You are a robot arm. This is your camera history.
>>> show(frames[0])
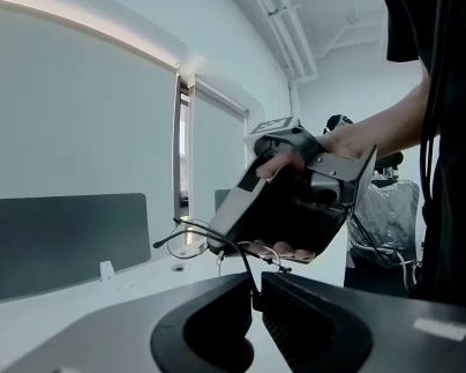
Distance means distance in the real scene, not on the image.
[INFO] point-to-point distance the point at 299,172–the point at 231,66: 5.1 feet
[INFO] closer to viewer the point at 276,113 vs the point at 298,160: the point at 298,160
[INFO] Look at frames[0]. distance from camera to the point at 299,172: 0.6 feet
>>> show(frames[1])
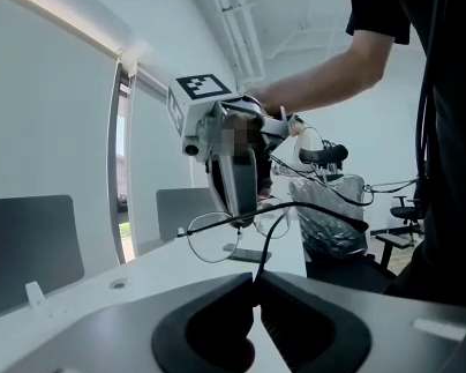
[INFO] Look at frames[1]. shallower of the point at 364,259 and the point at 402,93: the point at 364,259
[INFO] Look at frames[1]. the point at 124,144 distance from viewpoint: 3.3 feet
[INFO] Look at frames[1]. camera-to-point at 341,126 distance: 9.1 feet
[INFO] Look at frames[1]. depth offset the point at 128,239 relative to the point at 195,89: 2.6 feet
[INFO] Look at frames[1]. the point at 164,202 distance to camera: 2.7 feet
